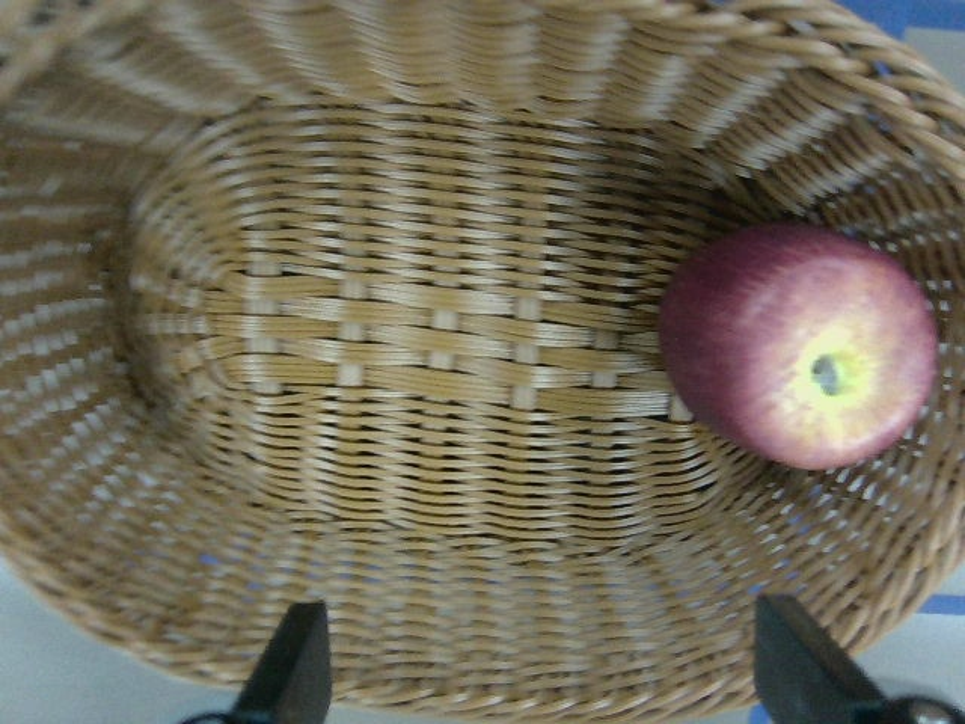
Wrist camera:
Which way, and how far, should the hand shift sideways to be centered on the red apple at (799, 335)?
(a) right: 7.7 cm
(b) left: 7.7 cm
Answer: a
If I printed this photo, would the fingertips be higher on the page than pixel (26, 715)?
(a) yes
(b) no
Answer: a
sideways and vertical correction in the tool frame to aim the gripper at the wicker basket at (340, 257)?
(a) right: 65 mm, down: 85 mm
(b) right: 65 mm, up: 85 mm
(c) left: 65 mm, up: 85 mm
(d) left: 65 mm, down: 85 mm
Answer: c
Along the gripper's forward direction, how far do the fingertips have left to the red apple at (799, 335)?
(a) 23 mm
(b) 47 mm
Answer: b
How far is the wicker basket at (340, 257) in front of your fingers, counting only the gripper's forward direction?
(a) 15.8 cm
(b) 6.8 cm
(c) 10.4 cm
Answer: c
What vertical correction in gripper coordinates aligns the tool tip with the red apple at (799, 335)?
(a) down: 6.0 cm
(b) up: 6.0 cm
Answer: b
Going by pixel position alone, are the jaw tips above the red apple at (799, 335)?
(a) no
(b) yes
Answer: a
